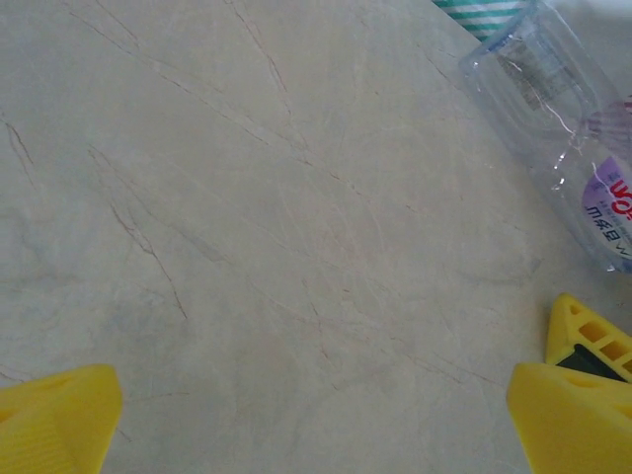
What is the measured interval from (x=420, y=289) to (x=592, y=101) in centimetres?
19.5

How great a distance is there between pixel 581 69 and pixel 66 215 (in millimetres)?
299

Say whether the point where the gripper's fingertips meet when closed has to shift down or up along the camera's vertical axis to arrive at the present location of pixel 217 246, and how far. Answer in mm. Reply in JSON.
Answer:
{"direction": "up", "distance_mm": 32}

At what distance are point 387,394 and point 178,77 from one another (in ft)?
0.559

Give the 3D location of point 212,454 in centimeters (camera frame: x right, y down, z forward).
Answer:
(-3.7, 8.2, 14.6)

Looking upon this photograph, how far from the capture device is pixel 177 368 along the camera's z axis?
0.147 meters

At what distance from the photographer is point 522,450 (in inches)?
7.86

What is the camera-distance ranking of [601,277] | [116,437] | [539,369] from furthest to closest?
[601,277] > [116,437] > [539,369]

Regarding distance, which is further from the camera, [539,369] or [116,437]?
[116,437]

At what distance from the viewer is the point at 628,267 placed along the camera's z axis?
241 mm

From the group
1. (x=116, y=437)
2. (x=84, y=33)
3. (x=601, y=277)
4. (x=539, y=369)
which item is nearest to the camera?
(x=539, y=369)

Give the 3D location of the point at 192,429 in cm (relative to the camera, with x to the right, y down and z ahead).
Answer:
(-4.5, 7.2, 14.5)

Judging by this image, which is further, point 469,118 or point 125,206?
point 469,118

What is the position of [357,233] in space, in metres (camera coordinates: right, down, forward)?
(0.023, -0.002, 0.187)

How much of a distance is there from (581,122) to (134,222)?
26.6cm

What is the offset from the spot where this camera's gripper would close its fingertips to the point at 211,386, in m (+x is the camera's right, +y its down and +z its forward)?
(-0.039, 0.023, 0.058)

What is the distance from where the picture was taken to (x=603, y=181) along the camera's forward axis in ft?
0.736

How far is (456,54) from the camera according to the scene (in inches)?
9.38

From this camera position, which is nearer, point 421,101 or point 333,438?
point 333,438

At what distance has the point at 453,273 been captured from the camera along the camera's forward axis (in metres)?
0.204

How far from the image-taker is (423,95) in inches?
8.69

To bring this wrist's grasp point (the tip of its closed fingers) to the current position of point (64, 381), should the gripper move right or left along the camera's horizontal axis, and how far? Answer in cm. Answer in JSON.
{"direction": "left", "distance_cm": 5.2}

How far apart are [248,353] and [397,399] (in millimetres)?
74

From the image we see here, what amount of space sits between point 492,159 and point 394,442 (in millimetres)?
167

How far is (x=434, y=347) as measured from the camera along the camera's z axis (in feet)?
0.628

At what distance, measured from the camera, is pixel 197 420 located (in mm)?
146

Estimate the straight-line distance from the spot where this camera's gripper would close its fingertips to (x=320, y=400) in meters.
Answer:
0.080
